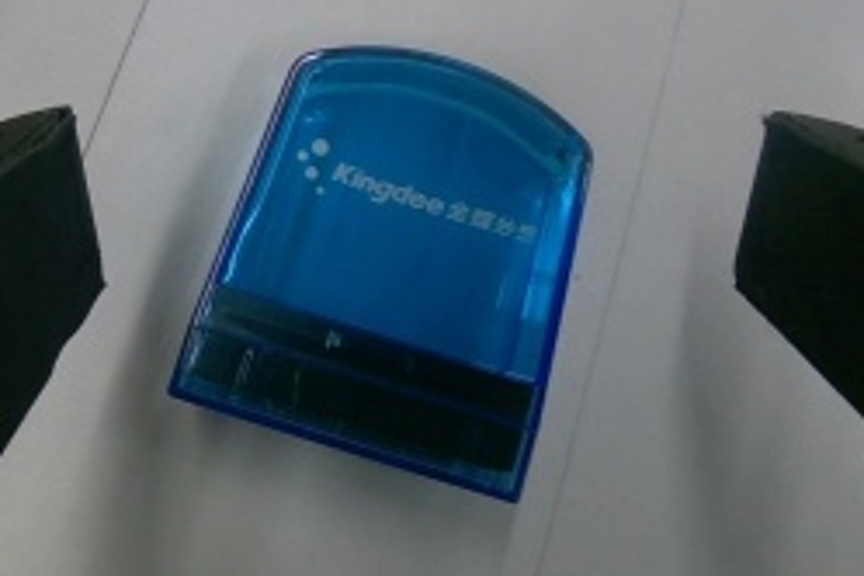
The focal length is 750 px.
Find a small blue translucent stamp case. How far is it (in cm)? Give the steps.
Location: (386, 265)
Endpoints: (341, 449), (460, 65)
Apparent size = sqrt((460 - 341)^2 + (449 - 65)^2) = 402 px
True size ≈ 5.9 cm
Depth = focal length * true size / apparent size = 750 * 5.9 / 402 = 11.0 cm
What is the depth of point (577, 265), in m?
0.129
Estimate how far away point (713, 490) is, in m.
0.124
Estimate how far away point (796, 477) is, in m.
0.125
